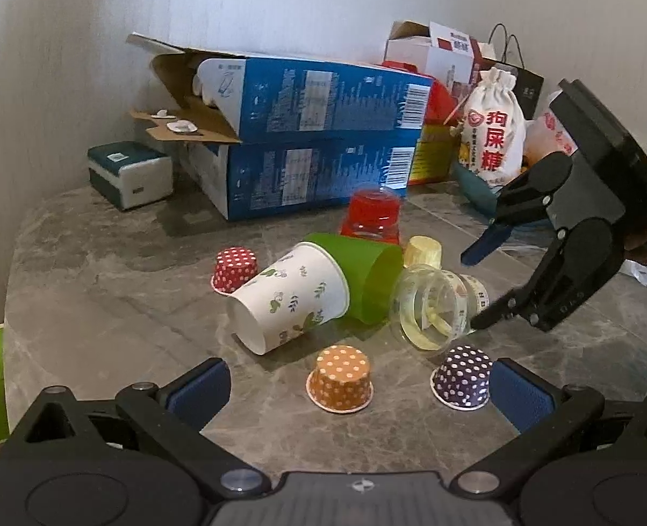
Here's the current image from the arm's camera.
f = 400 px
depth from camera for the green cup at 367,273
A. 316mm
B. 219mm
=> A
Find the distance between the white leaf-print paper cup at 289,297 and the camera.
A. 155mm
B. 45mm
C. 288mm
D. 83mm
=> C
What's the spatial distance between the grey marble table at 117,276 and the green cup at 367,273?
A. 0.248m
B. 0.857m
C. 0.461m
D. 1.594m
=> A
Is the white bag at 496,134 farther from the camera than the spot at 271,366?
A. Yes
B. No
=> A
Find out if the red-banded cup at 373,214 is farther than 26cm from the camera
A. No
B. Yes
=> B
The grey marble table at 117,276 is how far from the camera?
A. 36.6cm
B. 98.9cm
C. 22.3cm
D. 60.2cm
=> A
